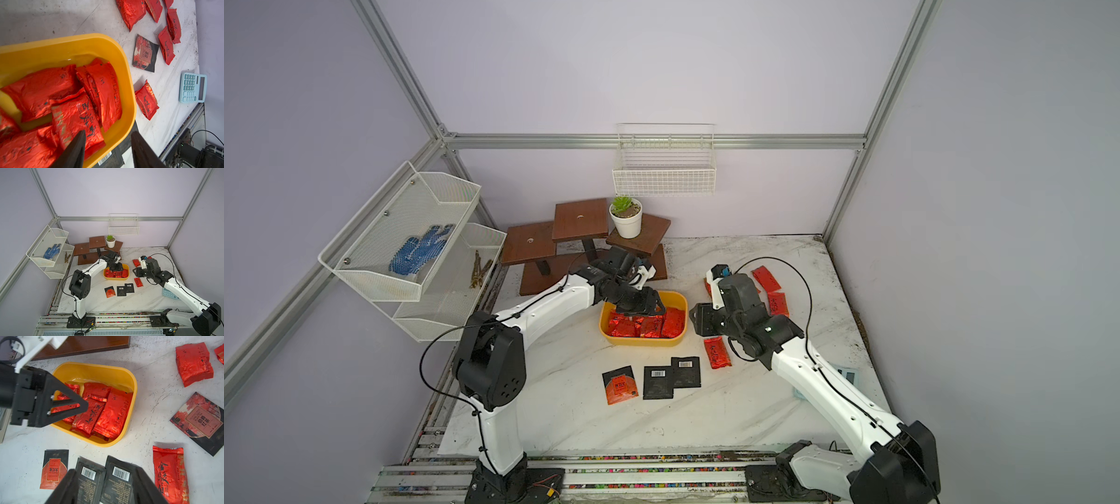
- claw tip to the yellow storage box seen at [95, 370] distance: 26.4 cm.
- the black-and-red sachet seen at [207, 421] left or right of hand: Right.
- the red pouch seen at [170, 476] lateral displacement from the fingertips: Right: 11.8 cm.
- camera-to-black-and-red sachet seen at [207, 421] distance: 24.5 cm.
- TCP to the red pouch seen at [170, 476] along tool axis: 8.8 cm.
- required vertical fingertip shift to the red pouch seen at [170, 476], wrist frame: Down: 12.5 cm.
